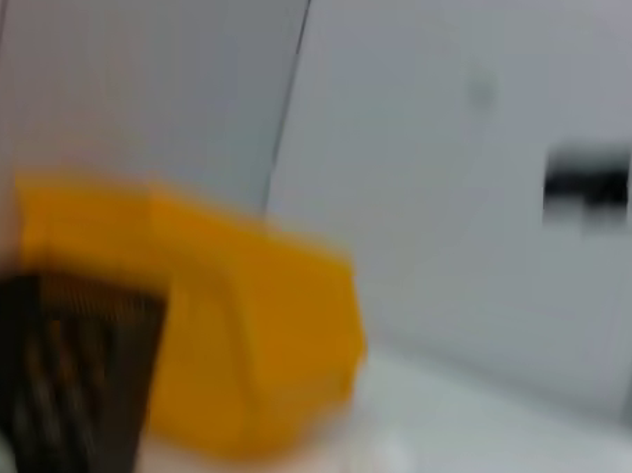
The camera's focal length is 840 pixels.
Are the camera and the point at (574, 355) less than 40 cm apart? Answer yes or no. No
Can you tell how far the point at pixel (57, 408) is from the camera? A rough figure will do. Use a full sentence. The photo places the point at pixel (57, 408) at a depth of 38 cm.
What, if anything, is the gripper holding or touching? Unclear, as the image is too blurred.
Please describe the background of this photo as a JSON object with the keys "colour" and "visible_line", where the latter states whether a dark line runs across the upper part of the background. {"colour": "pale grey", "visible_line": true}
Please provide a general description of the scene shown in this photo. The photo is heavily blurred and shows a large yellow-orange object in front of pale grey, panel-like surfaces. A dark object with a ribbed or slotted look is at the lower left, and a small black shape is visible on the right. Pale, indistinct areas appear along the bottom of the view.
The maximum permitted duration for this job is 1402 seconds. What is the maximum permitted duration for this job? 1402 seconds
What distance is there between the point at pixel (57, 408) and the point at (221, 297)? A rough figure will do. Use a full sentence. The distance of the point at pixel (57, 408) from the point at (221, 297) is about 13 cm.
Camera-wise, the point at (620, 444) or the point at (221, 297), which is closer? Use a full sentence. In the comparison between the point at (620, 444) and the point at (221, 297), the closer to the camera is the point at (221, 297).
